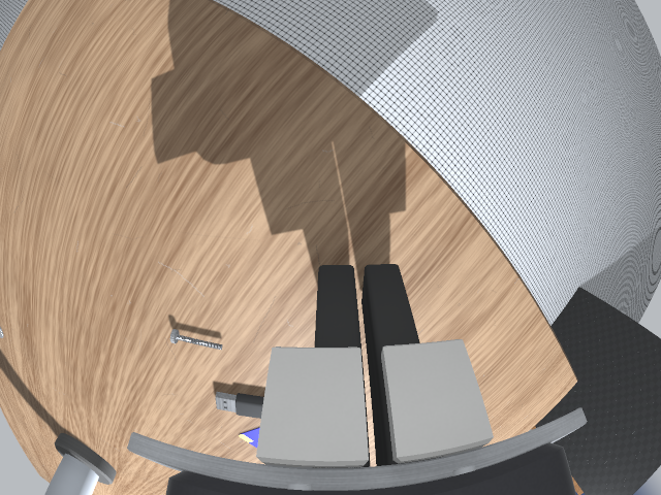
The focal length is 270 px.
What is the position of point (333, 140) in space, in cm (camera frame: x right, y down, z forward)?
(0.1, -4.1, 9.7)

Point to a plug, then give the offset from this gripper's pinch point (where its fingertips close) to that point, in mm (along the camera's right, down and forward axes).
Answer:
[241,403], offset (-60, 70, 15)

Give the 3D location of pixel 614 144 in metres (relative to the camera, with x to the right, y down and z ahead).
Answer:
(2.000, -0.725, 1.013)

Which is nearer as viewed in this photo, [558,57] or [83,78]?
[83,78]

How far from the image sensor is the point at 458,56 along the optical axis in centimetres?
82.8

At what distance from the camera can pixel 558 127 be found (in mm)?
954

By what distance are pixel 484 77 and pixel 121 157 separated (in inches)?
50.89

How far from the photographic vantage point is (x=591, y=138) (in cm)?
98.7

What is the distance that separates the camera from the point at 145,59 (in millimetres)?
75

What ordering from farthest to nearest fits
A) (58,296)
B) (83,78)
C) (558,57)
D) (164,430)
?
(558,57)
(164,430)
(58,296)
(83,78)

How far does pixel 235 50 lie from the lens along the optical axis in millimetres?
81

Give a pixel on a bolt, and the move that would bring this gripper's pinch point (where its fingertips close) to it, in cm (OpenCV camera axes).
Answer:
[190, 339], offset (-7.9, 2.9, 0.3)

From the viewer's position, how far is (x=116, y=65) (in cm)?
7.3

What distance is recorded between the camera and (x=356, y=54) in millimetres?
807

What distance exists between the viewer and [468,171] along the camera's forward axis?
0.987 meters

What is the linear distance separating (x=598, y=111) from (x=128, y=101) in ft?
7.118

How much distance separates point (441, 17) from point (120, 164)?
1.288m

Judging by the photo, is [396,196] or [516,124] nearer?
[396,196]

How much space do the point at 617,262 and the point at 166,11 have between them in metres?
2.826
